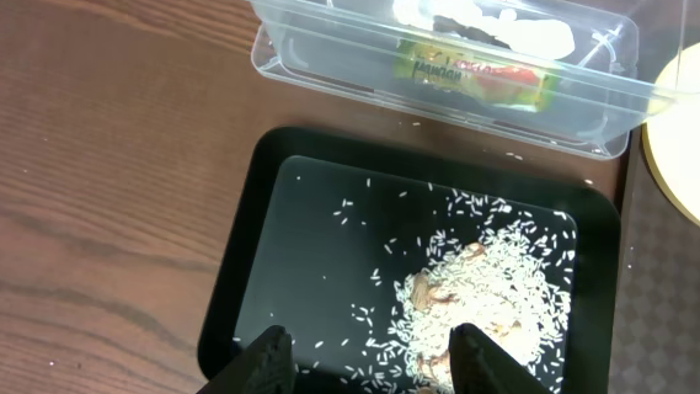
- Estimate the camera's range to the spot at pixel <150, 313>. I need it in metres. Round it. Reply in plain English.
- The camera's distance to the spot at pixel <150, 313> comes out to 0.31 m.
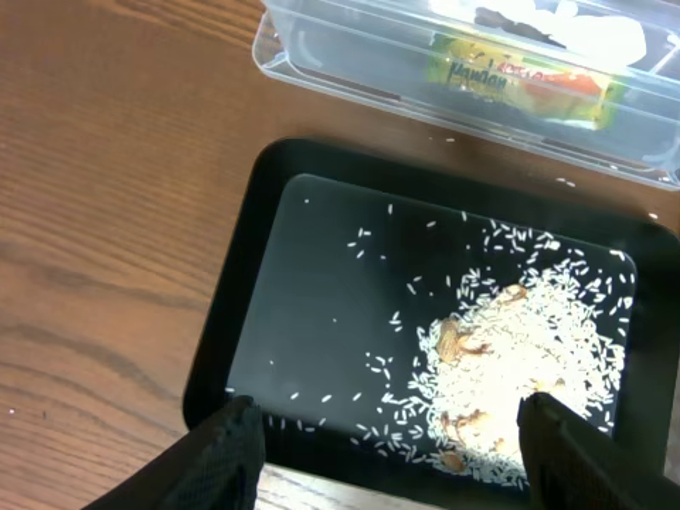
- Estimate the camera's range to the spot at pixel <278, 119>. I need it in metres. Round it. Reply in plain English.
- The camera's distance to the spot at pixel <278, 119> comes out to 0.33 m.
